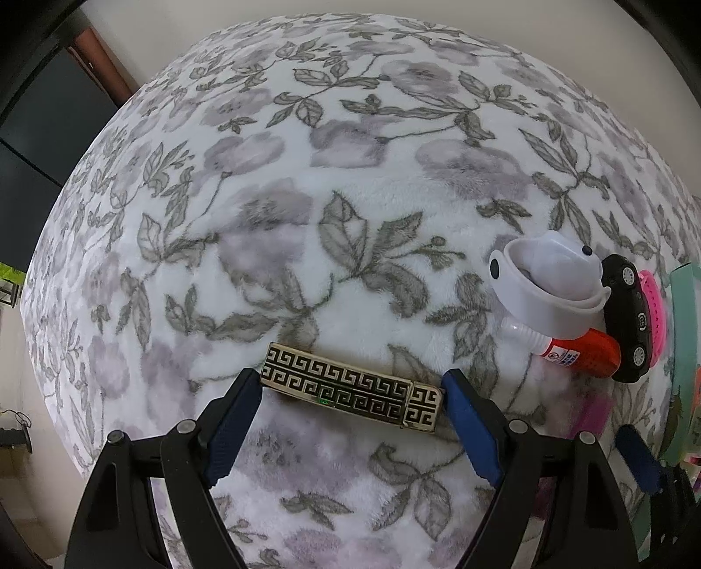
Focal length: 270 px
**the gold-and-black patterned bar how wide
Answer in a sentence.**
The breadth of the gold-and-black patterned bar is about 0.8 inches.

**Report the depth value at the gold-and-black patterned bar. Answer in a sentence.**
Along the camera's viewing axis, the gold-and-black patterned bar is 4.2 inches out.

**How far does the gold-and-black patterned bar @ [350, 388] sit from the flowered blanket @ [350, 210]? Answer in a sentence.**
The 3D distance between the flowered blanket and the gold-and-black patterned bar comes to 3.6 inches.

